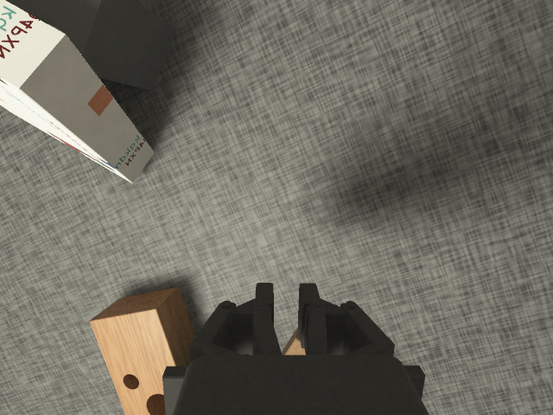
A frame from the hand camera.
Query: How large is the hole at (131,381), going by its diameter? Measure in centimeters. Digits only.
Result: 1.4
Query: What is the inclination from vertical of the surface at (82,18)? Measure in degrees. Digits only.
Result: 90
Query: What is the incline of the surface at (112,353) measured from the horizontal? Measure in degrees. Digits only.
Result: 0
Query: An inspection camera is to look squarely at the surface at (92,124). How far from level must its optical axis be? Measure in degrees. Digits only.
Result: 0
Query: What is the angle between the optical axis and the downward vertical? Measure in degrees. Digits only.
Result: 15
